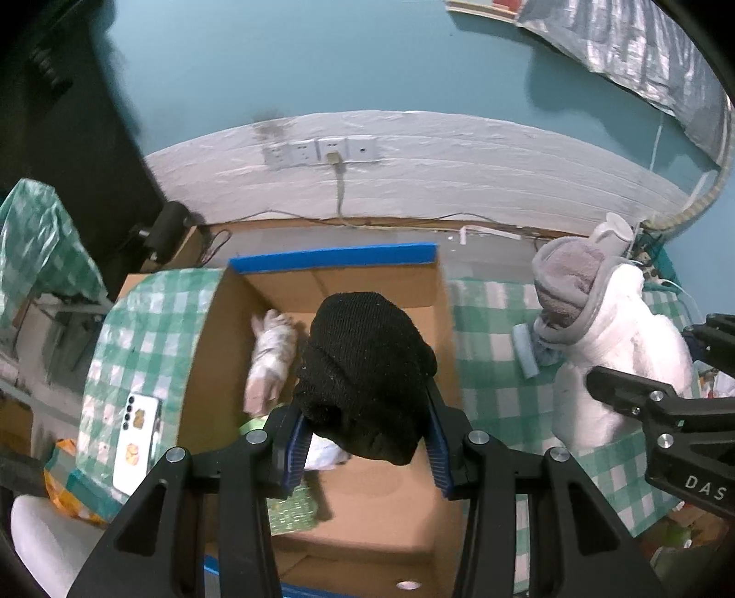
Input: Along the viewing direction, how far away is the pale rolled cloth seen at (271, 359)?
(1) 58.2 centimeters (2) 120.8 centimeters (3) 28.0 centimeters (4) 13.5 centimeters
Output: 3
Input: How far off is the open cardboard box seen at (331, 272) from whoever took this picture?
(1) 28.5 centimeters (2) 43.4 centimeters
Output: 1
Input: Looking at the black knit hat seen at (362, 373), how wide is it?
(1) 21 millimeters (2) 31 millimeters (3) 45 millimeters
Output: 3
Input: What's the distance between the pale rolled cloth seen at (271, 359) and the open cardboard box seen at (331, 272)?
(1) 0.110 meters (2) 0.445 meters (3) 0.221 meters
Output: 1
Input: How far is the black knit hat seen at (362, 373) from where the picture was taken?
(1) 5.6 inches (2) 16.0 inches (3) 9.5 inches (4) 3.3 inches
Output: 4
